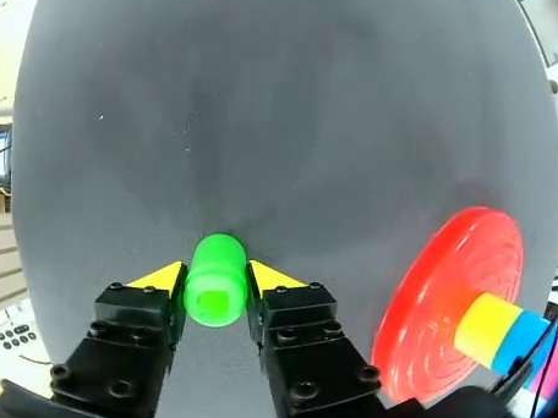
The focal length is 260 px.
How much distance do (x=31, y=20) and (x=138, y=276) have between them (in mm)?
246

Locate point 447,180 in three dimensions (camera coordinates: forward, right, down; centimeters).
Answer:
(14.9, 11.7, -1.4)

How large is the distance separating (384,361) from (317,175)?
0.131 meters

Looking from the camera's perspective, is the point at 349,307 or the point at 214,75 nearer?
the point at 214,75

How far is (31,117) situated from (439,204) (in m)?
0.291

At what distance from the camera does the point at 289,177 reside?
13.6 centimetres

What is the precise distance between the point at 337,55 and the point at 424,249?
0.133m

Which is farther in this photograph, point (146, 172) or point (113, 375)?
point (146, 172)

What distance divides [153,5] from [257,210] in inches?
5.95

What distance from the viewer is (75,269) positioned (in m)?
0.125

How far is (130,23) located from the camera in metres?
0.115

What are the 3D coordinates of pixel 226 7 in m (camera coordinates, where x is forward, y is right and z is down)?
(0.123, -0.026, -0.124)

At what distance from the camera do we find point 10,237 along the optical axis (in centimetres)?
23.9

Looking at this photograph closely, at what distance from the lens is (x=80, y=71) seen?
0.373 ft

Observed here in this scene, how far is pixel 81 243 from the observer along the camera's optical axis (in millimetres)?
125

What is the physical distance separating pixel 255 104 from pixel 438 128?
124 mm

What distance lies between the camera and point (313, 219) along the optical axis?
13.9 centimetres

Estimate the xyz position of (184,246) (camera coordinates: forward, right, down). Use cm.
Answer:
(13.2, -5.0, 2.1)

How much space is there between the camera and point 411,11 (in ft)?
0.453

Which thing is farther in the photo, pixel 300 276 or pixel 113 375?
pixel 300 276

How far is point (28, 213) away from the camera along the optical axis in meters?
0.117
